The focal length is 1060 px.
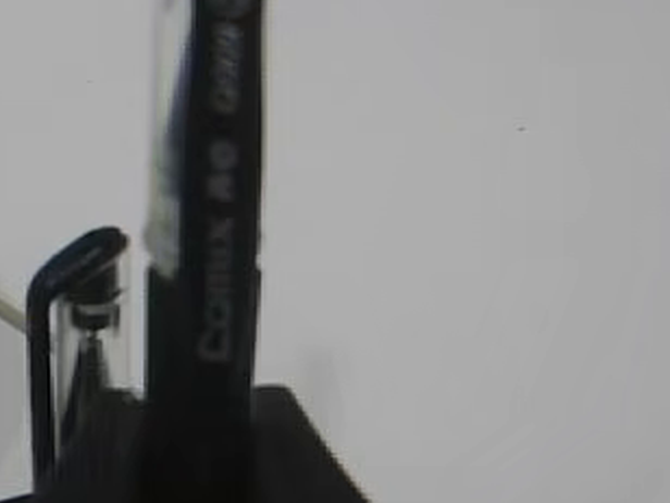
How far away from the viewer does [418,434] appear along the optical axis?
0.302 metres

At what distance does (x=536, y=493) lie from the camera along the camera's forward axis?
0.291 metres

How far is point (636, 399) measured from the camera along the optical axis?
0.321m

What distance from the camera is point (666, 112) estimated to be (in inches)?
17.47

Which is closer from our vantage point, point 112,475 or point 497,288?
point 112,475

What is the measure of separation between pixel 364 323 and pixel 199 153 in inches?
9.66

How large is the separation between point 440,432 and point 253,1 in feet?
0.749

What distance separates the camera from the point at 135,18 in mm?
475

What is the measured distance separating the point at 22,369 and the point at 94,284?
0.187m

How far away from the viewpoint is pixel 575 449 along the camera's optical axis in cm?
30.3

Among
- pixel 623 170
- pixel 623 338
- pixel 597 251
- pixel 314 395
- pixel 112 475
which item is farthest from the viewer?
pixel 623 170

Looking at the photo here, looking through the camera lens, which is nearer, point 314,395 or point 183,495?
point 183,495

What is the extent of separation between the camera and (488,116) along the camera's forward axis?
0.432 meters

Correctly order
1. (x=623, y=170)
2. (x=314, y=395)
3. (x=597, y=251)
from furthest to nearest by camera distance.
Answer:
(x=623, y=170), (x=597, y=251), (x=314, y=395)

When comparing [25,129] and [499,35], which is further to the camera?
[499,35]

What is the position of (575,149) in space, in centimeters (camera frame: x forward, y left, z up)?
(41.8, -9.0, 3.9)

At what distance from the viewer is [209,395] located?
9.9 cm

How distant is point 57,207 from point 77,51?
0.368 ft

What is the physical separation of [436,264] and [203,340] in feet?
0.874

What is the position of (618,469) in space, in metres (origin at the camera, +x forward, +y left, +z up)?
(0.300, -0.074, -0.057)

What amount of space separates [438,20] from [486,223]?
14.9cm

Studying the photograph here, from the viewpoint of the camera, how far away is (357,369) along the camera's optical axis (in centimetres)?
31.9

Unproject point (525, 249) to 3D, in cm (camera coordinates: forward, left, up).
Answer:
(37.0, -6.3, 0.1)
